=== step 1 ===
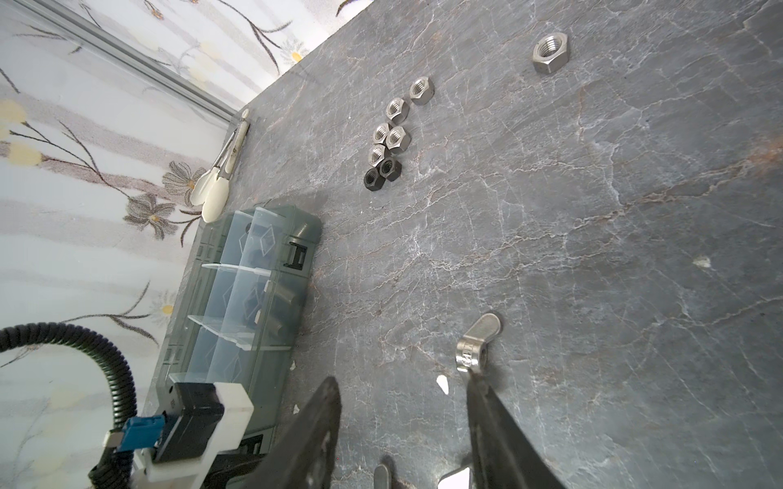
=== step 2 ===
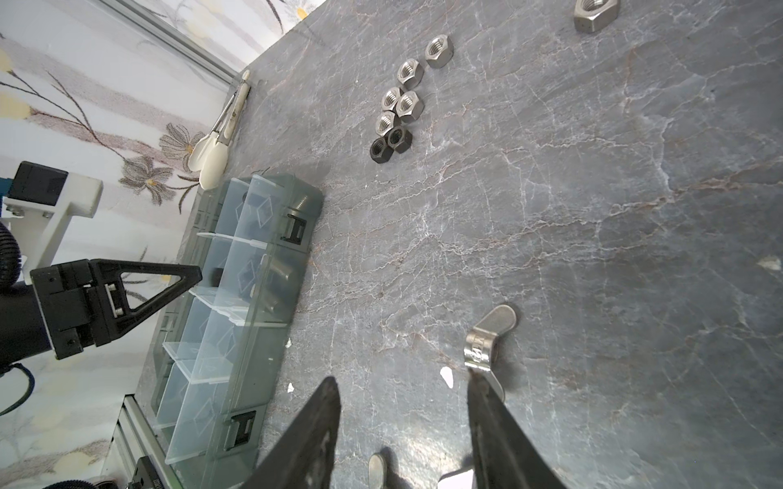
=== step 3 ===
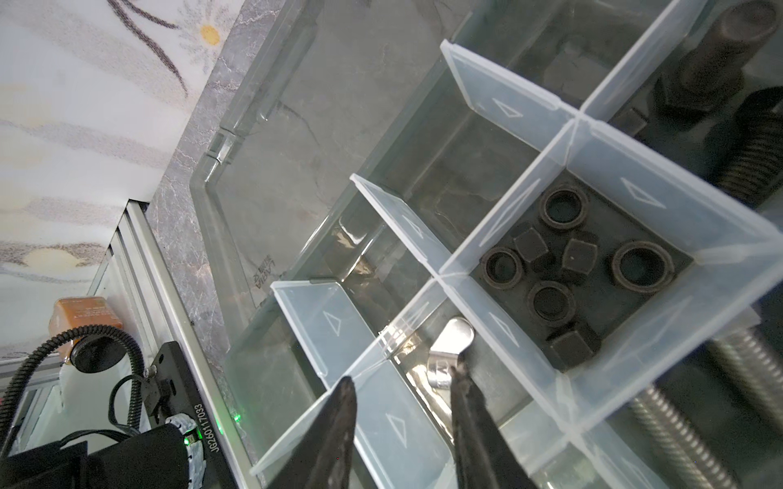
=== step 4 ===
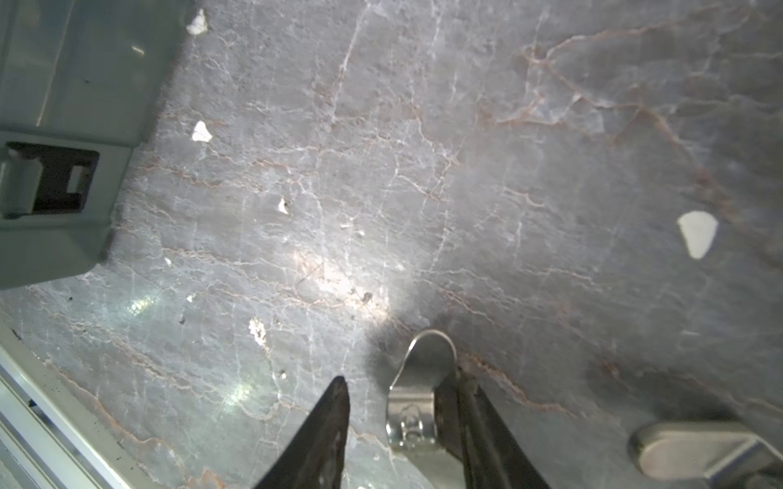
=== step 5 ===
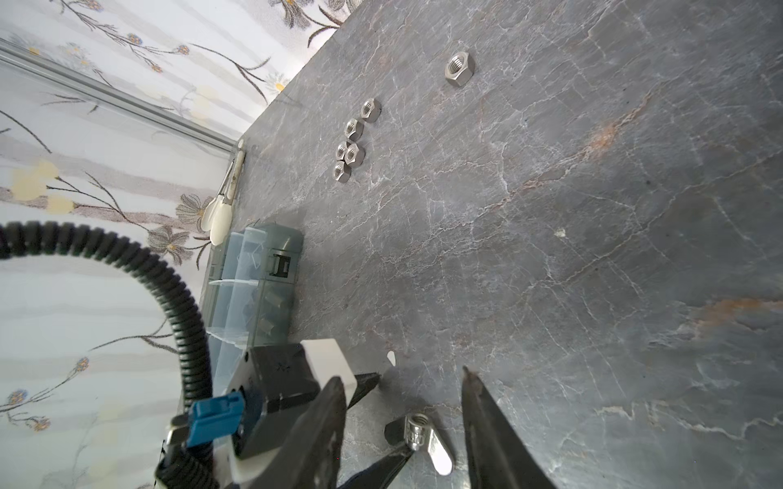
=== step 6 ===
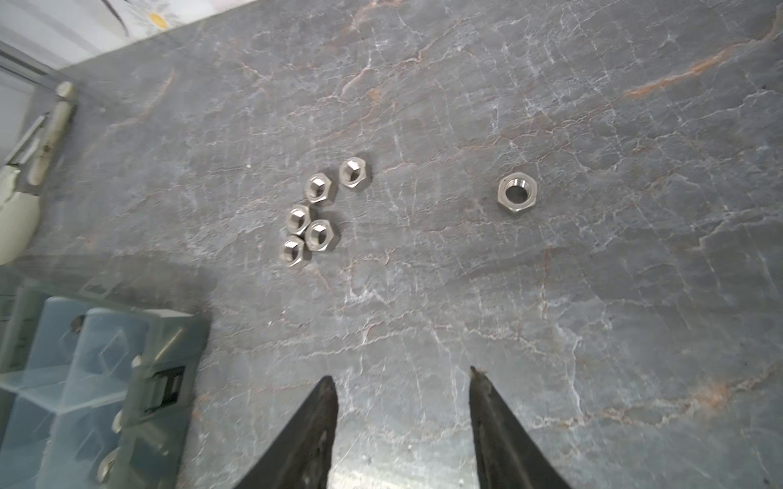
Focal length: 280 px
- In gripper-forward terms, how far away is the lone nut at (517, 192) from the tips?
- ~115 mm
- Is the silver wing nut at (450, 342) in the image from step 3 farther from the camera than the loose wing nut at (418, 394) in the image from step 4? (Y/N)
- Y
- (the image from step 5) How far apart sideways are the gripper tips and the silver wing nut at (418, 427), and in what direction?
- Right: 13 mm
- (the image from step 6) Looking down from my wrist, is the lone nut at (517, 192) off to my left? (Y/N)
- N
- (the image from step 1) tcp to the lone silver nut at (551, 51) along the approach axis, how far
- ~191 mm
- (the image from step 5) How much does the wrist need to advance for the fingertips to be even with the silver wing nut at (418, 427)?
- ~55 mm
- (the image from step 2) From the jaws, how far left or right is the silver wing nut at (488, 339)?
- Right: 53 mm
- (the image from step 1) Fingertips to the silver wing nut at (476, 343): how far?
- ~105 mm
